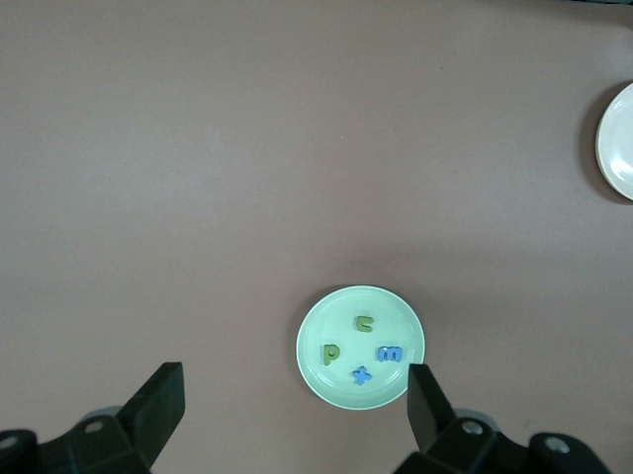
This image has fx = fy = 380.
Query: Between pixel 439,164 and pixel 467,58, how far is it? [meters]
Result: ~0.167 meters
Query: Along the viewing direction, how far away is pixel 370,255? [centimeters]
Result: ~60.8 centimeters
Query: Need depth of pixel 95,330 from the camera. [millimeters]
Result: ~595 millimeters
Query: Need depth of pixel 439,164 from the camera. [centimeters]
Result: ~60.1 centimeters
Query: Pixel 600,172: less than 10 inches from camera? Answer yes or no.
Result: no
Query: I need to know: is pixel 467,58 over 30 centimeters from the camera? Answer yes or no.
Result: yes
